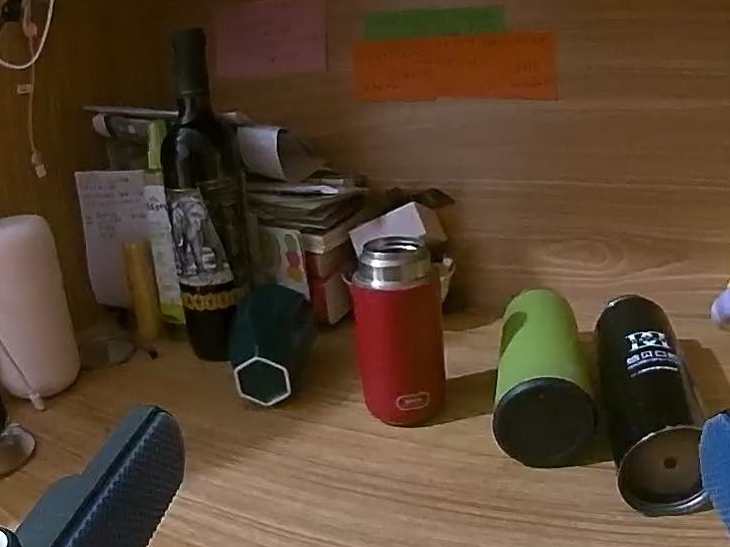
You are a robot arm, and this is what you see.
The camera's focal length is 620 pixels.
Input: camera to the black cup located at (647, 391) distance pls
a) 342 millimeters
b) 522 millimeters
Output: a)
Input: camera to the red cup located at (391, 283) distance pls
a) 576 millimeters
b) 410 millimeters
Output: b)
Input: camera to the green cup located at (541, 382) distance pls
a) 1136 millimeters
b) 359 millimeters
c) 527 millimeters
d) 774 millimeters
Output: b)
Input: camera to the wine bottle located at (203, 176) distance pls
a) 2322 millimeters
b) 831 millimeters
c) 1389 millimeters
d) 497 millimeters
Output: d)
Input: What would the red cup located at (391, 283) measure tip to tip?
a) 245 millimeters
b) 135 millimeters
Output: b)
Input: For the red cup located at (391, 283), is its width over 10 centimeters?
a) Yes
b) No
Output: b)
